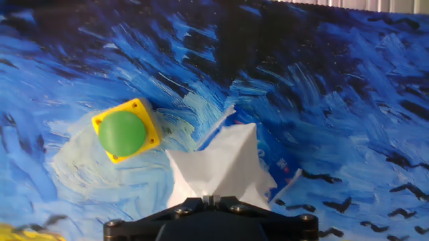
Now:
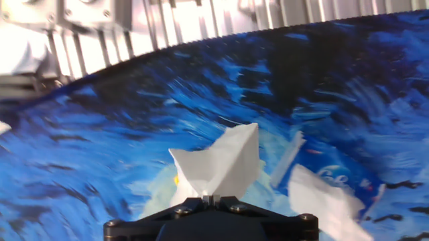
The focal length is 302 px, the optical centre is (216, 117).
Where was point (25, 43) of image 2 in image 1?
out of view
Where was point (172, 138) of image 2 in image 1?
[105, 84]
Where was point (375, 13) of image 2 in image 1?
[330, 4]
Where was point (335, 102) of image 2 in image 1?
[273, 83]
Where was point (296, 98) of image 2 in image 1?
[238, 70]
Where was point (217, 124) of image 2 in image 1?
[154, 80]
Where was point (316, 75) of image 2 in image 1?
[261, 53]
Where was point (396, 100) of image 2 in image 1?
[331, 93]
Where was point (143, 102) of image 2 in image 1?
[82, 39]
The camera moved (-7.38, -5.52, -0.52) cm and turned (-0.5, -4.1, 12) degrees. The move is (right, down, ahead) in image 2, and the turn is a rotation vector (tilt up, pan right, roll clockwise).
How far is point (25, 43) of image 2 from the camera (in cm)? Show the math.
Match in image 1: out of view, so can't triangulate
Depth ≈ 45.1 cm
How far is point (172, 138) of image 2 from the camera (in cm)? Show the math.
Match in image 1: (105, 84)
Lens distortion: small
With the camera's turn undone = (105, 84) rotated by (0.5, 4.1, -12) degrees = (124, 103)
Disparity in x = 124 − 172 = -48 px
Pixels from centre = 124 − 216 = -92 px
Depth = (focal length × move right − pixels from centre × move ahead) / disparity = (302 × (-7.38) − (-92) × (-0.52)) / (-48) = (-2228.76 − 47.84) / (-48) = -2276.6 / (-48) = 47.4 cm
